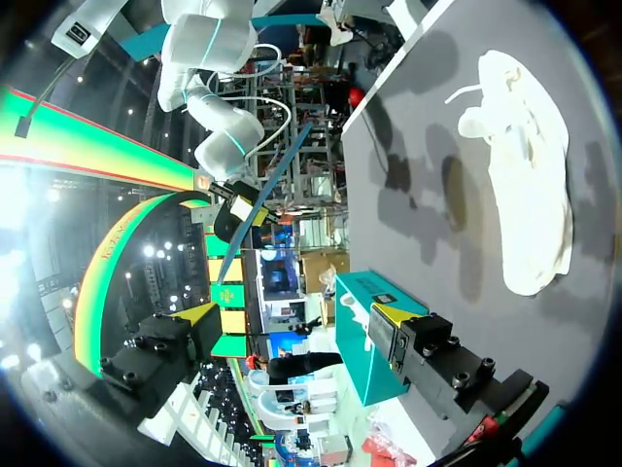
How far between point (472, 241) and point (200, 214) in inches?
294.27

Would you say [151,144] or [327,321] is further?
[151,144]

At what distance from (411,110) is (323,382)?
579.9cm

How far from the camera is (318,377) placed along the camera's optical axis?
459.7 cm

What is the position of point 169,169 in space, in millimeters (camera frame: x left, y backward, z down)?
(3737, -4719, -1736)

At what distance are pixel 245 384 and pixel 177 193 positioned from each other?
668.3cm

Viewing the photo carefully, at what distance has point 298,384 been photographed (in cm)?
480.7

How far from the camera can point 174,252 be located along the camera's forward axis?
5613 mm

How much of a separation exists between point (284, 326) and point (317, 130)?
6241 mm

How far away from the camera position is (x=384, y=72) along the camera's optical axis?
0.441 m

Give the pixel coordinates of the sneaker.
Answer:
(525,205)

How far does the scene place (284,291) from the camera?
21.259 feet

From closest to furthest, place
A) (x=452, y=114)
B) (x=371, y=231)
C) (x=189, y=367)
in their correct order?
(x=189, y=367) → (x=452, y=114) → (x=371, y=231)

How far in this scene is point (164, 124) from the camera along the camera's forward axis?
456.3 cm

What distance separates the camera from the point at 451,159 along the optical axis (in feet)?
0.949

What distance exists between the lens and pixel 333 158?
2.443 m

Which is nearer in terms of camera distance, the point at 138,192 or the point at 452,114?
the point at 452,114

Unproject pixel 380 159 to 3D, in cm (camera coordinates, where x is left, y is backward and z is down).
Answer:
(-24.5, -58.8, -22.8)
